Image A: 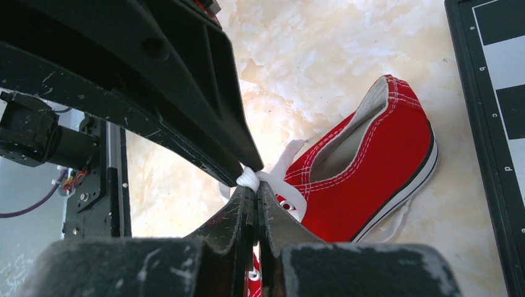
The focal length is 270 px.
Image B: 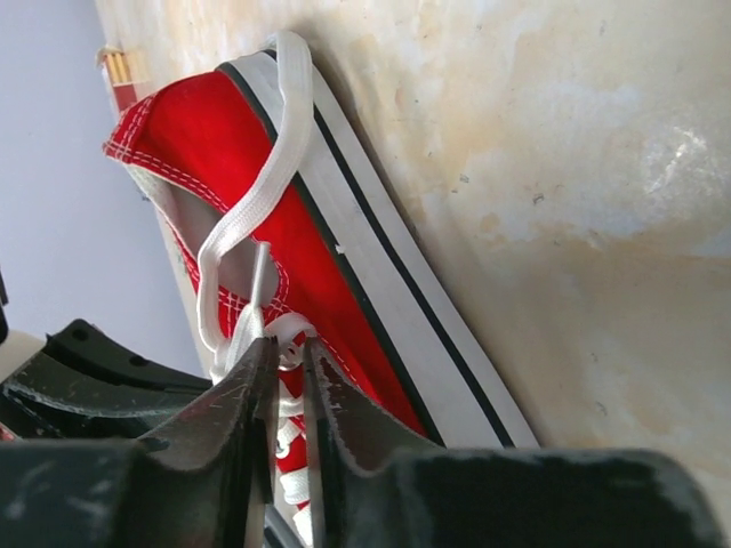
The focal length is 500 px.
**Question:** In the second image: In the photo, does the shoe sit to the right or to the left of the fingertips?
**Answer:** left

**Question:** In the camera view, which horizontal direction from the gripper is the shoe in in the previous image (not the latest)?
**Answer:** right

